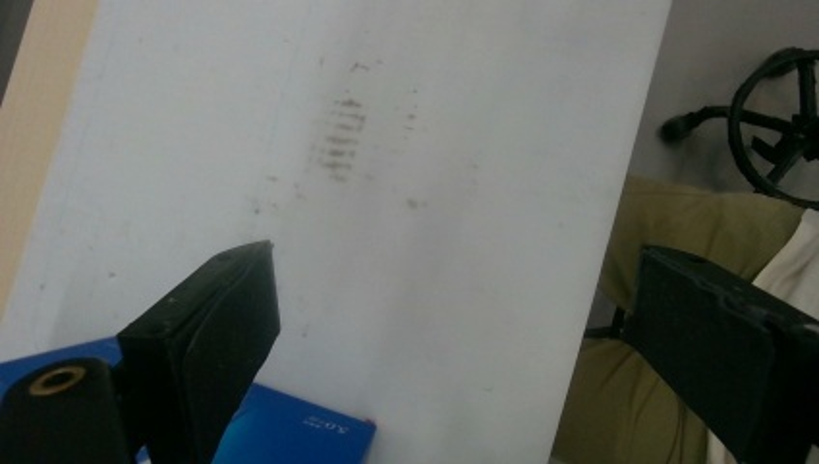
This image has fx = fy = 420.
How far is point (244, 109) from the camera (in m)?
0.377
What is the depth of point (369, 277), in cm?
35.7
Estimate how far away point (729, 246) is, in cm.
43.2
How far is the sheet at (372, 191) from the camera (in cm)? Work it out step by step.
Physical span ≈ 50.1 cm
Edges: (70, 110), (603, 254)
Span in pixels = sqrt((603 - 70)^2 + (254 - 110)^2) = 552 px
Depth = focal length * physical span / span in pixels = 420 * 50.1 / 552 = 38.1 cm
